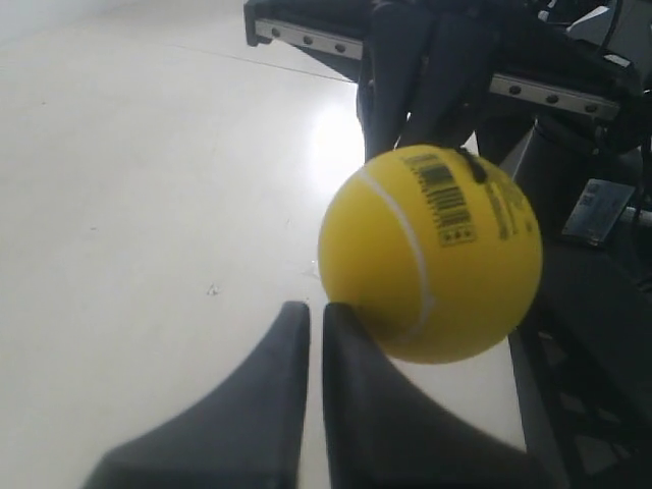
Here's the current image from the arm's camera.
- How far into the scene is the ball located at (428, 256), counting from the camera? A rough figure will do. It may not be in the frame, in which case answer "missing".
- 0.12 m
